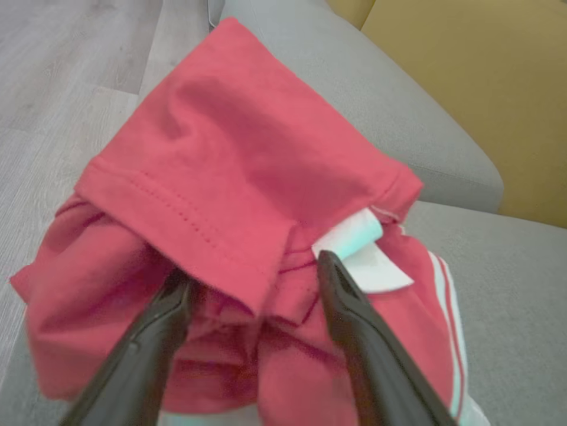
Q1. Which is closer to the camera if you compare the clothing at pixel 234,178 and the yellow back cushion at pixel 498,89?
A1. The clothing is in front.

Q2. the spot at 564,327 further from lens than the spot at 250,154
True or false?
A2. True.

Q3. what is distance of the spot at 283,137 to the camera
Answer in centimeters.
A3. Estimated at 12.6 cm.

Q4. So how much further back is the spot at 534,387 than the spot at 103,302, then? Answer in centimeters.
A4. 16.2 cm, approximately.

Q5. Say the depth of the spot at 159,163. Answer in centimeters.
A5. 10.5 cm, roughly.

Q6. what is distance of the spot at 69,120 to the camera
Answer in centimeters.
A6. I'd estimate 76.5 cm.

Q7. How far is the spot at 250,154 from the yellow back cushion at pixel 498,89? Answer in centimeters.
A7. They're about 89.8 cm apart.

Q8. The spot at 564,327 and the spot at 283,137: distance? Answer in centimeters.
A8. About 39.5 cm.

